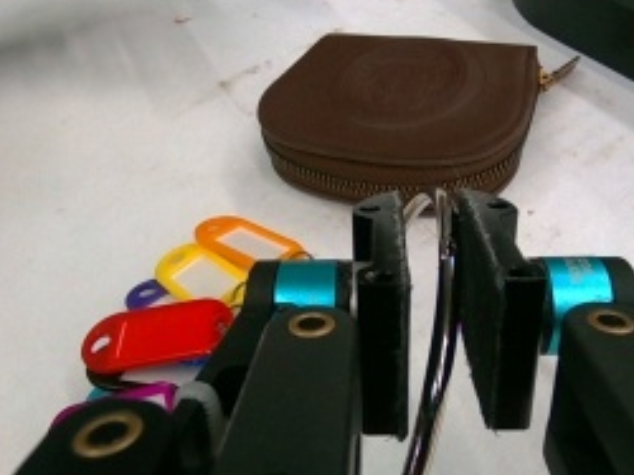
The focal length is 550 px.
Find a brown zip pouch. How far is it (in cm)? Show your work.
Position in the image: (394, 110)
Edge pixels: (259, 112), (527, 125)
Size in pixels = sqrt((527 - 259)**2 + (125 - 112)**2) = 268 px
True size ~ 10.3 cm
Distance = focal length * true size / size in pixels = 550 * 10.3 / 268 = 21.1 cm
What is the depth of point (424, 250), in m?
0.197
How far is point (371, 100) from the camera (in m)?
0.213
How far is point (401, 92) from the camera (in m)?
0.213
